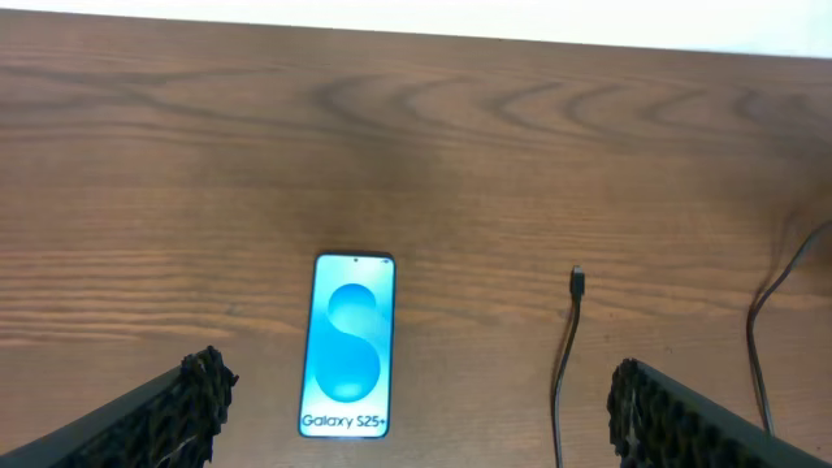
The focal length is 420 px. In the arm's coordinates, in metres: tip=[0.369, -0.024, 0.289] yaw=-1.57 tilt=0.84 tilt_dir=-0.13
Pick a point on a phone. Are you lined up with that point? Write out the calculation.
Phone: pixel (345, 394)
Spot straight below the gripper: (370, 395)
Gap right in the picture ≈ -0.021 m
Gap up in the picture ≈ 0.001 m
Picture right, in the arm's axes = (cos(yaw), sin(yaw)) = (cos(-1.57), sin(-1.57)) = (0.001, -1.000)
Picture up, in the arm's axes = (-sin(yaw), cos(yaw)) = (1.000, 0.001)
Move = gap right × picture right + gap up × picture up = -0.021 × (0.001, -1.000) + 0.001 × (1.000, 0.001) = (0.001, 0.021) m
Target = tip + move = (0.369, -0.024) + (0.001, 0.021) = (0.370, -0.003) m
Distance to move = √(0.001² + 0.021²) = 0.021 m
Lined up (within 0.02 m)? 0.021 ≥ 0.02, so no
